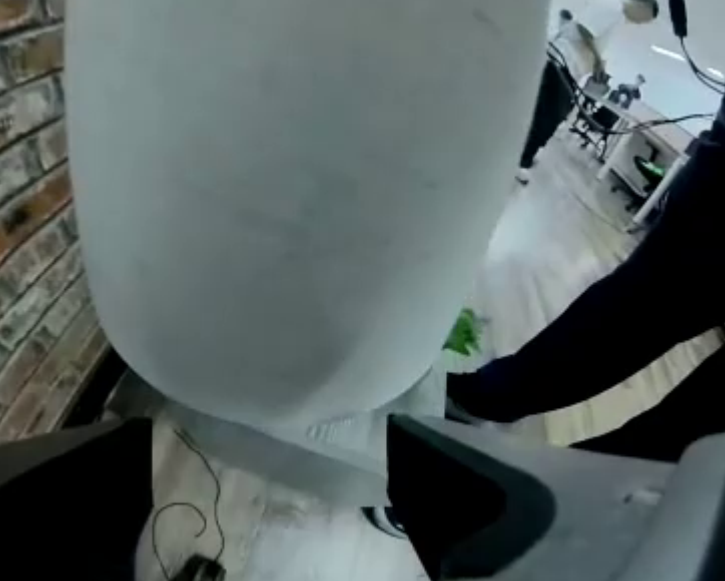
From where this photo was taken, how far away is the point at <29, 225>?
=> 222 millimetres
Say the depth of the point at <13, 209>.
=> 192 millimetres
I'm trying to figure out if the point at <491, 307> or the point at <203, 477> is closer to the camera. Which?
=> the point at <203, 477>
